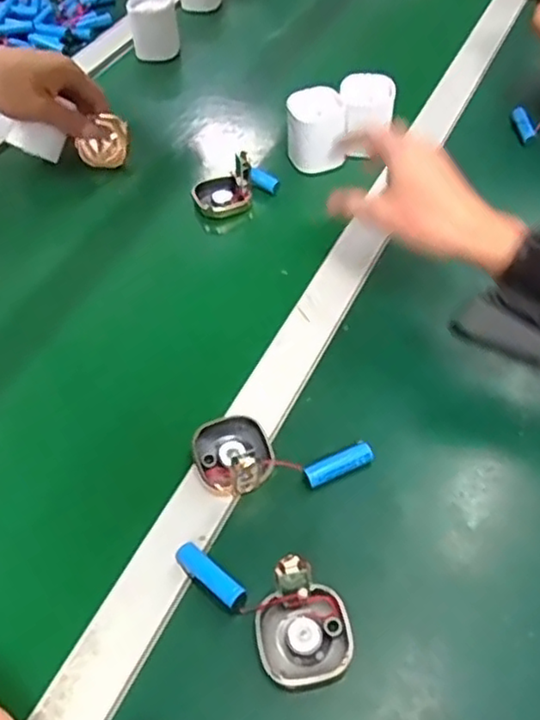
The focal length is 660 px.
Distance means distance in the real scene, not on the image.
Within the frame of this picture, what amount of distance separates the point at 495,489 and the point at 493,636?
97 millimetres

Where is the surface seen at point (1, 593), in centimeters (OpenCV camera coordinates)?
(-18.8, 16.3, 46.7)

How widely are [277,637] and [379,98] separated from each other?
0.52 m

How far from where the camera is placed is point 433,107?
79.4 cm

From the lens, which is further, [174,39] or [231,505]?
[174,39]

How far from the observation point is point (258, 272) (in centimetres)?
61.7

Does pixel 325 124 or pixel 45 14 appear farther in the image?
pixel 45 14

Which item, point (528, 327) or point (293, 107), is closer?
point (528, 327)

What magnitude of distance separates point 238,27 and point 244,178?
43.2cm

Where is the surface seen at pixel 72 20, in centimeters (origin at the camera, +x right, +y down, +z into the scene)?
(-27.1, -46.6, 89.3)

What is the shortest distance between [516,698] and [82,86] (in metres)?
0.65

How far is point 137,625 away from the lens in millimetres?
413

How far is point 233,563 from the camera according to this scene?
1.472 ft

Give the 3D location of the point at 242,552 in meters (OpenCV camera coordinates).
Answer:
(-0.019, 0.130, 0.451)

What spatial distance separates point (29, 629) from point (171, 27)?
0.73m

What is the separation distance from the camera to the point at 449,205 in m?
0.46

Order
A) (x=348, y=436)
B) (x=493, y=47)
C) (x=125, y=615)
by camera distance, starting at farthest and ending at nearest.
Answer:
(x=493, y=47)
(x=348, y=436)
(x=125, y=615)

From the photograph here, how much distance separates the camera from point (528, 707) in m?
0.42

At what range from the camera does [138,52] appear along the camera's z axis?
85.2 cm

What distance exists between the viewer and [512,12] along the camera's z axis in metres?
0.88

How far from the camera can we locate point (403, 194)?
477mm

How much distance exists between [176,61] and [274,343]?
51.7 cm

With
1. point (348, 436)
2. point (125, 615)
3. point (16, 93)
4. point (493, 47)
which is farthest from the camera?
point (493, 47)
